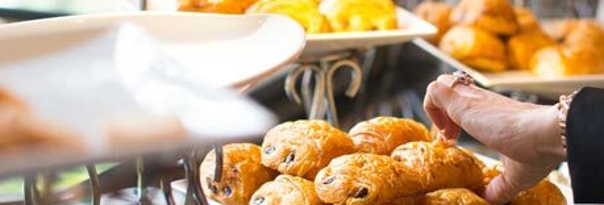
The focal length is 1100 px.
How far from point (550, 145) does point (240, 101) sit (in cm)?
42

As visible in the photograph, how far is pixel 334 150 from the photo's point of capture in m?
1.24

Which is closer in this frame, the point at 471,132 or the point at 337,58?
the point at 471,132

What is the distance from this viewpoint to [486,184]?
1.24 m

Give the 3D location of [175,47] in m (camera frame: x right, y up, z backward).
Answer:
(-0.10, 0.04, -0.87)

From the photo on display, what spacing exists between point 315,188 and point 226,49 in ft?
0.99

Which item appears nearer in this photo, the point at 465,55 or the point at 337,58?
the point at 337,58

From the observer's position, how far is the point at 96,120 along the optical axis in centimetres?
63

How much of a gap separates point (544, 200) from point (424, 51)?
1557 millimetres

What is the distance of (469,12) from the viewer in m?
2.25

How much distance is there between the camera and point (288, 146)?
1251 millimetres

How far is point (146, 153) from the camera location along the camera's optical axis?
2.00 ft

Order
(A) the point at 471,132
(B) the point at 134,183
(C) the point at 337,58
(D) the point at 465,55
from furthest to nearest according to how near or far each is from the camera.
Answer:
(D) the point at 465,55, (C) the point at 337,58, (B) the point at 134,183, (A) the point at 471,132

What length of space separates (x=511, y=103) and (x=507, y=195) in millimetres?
151

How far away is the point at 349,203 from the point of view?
113 centimetres

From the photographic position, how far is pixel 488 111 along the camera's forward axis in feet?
3.41

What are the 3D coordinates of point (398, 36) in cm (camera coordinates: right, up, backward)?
(14, 10, -162)

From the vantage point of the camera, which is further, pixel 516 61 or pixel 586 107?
pixel 516 61

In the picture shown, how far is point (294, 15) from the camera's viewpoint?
1611 millimetres

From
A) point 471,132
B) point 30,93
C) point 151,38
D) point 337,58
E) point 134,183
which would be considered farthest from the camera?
point 337,58

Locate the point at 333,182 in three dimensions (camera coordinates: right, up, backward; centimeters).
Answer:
(3, -8, -115)

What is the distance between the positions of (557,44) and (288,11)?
85 cm

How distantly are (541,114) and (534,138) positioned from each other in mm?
23
